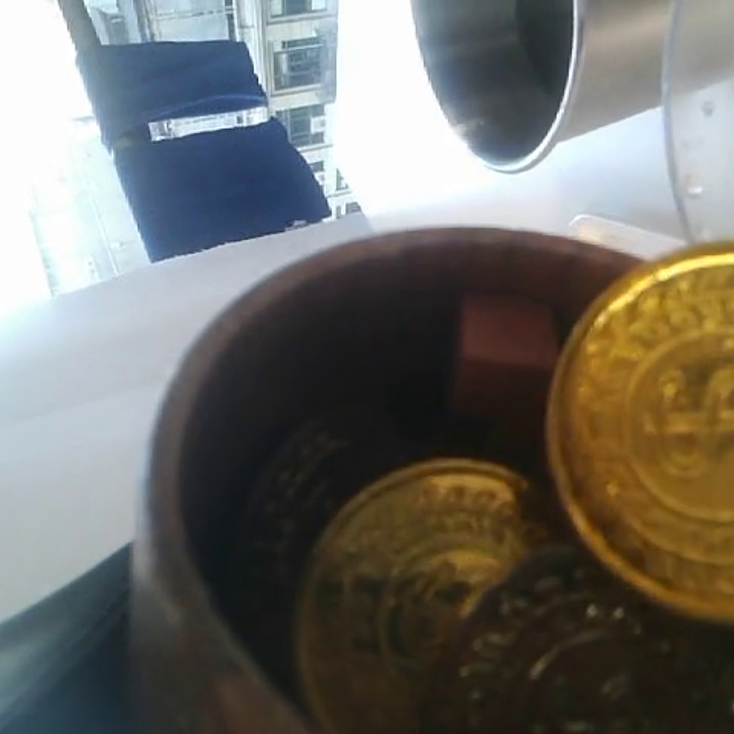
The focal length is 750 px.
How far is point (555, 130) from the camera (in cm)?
18.2
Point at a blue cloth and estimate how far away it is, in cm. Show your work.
Position in the image: (204, 190)
Opposite edges: (131, 206), (307, 164)
Size in pixels = sqrt((307 - 131)^2 + (206 - 164)^2) = 181 px
Actual size: about 30.3 cm
Distance = focal length * actual size / size in pixels = 750 * 30.3 / 181 = 125.6 cm
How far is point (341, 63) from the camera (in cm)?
65.6
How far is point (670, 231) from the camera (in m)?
0.342
